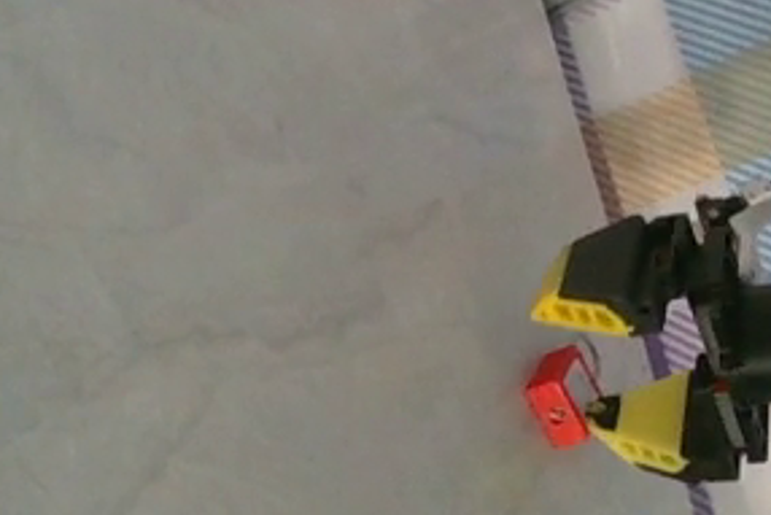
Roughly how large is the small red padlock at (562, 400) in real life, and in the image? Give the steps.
Physical size: about 5.5 cm
Endpoints: (562, 346), (562, 446)
Apparent size = 446 - 346 = 100 px
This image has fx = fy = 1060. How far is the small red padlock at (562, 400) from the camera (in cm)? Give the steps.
Depth = focal length * physical size / apparent size = 1060 * 5.5 / 100 = 58.3 cm
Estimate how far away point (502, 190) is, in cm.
64.0
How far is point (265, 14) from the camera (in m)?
0.485
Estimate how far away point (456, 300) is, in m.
0.538
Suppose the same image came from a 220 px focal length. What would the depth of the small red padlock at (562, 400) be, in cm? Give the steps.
Depth = focal length * physical size / apparent size = 220 * 5.5 / 100 = 12.1 cm
